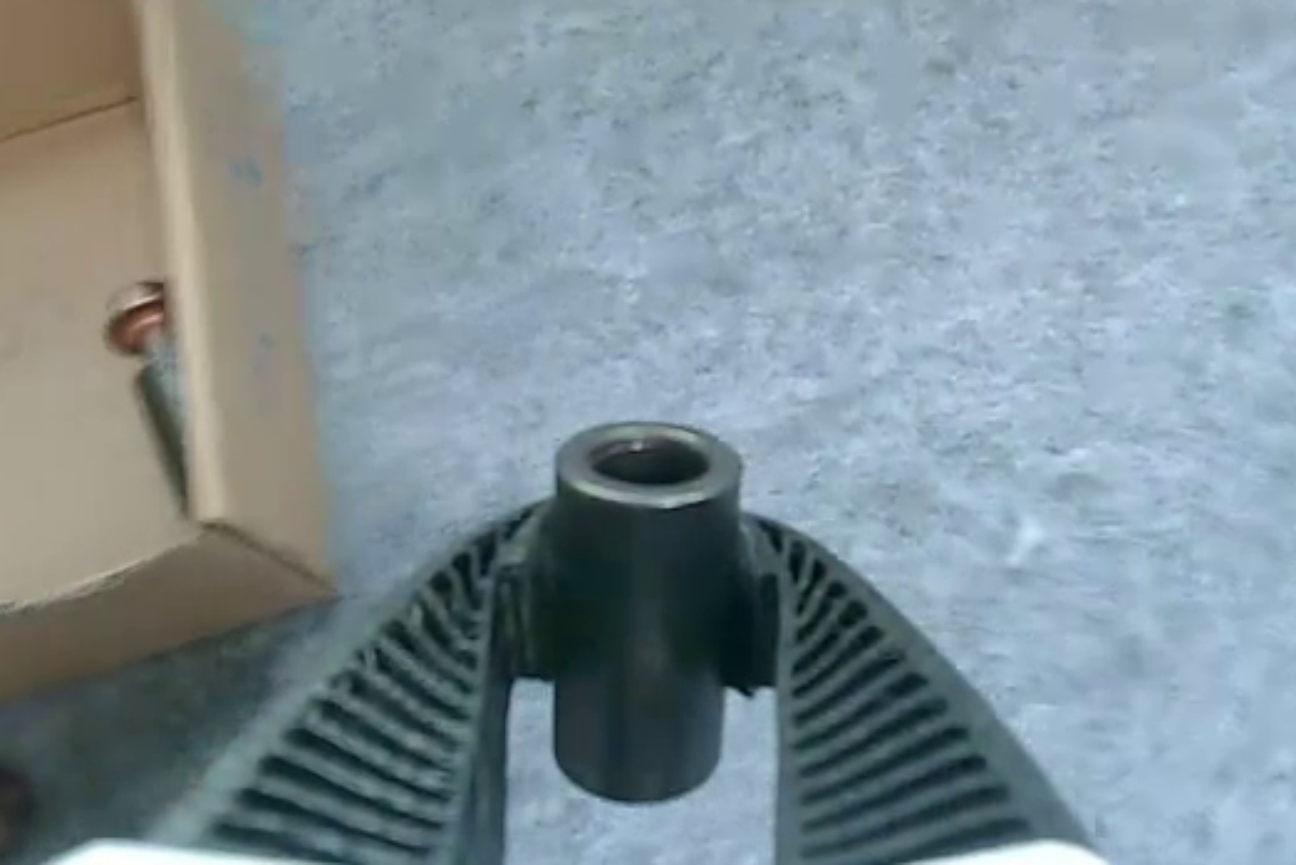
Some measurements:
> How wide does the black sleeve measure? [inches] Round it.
1 in
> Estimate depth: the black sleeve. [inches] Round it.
4 in
